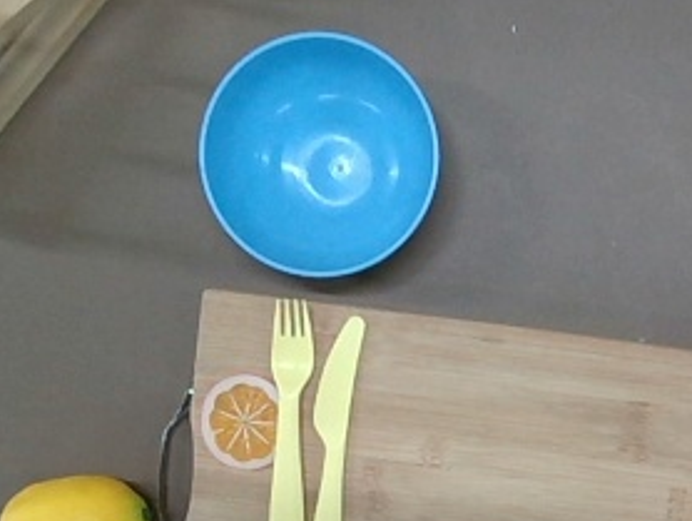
From the camera, how far is pixel (404, 514), in cm? Answer: 57.9 cm.
Estimate depth: pixel (195, 245). Report lengths in cm. Answer: 62.9 cm.
Pixel (404, 514) to pixel (202, 469), how far, in cm? Answer: 12.8 cm.
